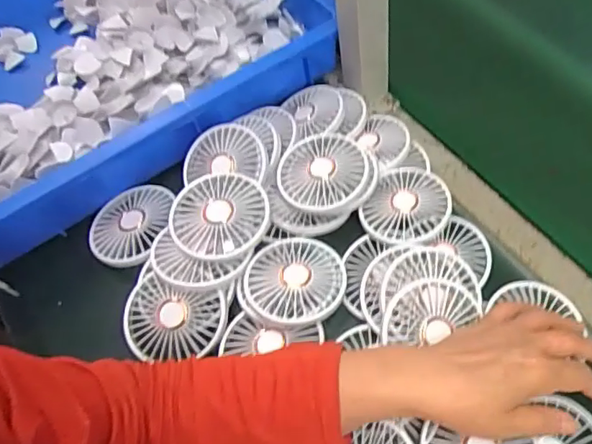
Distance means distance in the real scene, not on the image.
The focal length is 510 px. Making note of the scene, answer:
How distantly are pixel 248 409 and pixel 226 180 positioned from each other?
218 millimetres

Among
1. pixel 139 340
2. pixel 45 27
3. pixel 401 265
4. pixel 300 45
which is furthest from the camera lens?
pixel 45 27

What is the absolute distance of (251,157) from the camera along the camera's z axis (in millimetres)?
512

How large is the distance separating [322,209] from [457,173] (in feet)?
0.533

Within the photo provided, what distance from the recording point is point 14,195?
0.489 metres

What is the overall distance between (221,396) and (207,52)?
1.239 feet

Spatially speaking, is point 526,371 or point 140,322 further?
point 140,322

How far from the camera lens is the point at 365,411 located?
0.349 m

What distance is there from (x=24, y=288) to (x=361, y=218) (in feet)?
1.066

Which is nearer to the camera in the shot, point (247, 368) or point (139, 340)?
point (247, 368)

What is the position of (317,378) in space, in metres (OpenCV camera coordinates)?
(0.017, 0.112, 0.373)

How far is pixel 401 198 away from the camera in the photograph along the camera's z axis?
1.586ft

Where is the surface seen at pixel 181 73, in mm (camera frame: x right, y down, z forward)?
(-126, -169, 604)

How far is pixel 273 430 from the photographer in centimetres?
36.5

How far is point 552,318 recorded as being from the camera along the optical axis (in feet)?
1.271

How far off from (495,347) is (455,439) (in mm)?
82

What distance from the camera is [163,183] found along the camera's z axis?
55.5 cm

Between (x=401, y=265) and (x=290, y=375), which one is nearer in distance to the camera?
(x=290, y=375)

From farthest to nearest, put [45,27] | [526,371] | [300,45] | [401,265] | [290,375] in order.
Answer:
[45,27], [300,45], [401,265], [290,375], [526,371]

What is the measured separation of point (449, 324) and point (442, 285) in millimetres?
33

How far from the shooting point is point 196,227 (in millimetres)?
483

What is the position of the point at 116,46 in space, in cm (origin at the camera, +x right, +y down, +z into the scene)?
(-19.8, -19.9, 61.2)

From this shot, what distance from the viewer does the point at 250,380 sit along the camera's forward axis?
38.1cm
